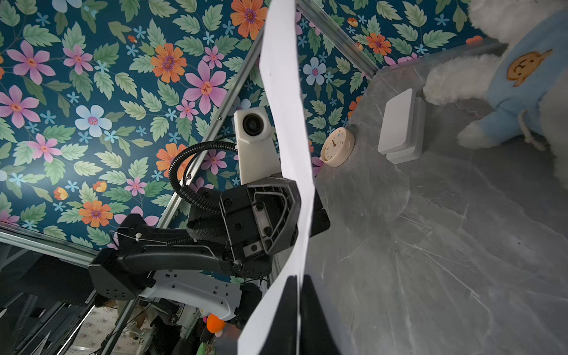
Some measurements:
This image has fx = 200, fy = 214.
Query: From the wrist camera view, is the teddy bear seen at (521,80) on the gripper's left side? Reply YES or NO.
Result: NO
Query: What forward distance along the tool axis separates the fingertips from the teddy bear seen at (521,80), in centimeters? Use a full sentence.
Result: The remaining forward travel before the fingers are even with the teddy bear seen at (521,80) is 19.7 cm.
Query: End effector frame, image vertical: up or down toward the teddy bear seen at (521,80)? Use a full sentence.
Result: To be aimed dead at the teddy bear seen at (521,80), I should move in my camera view up.
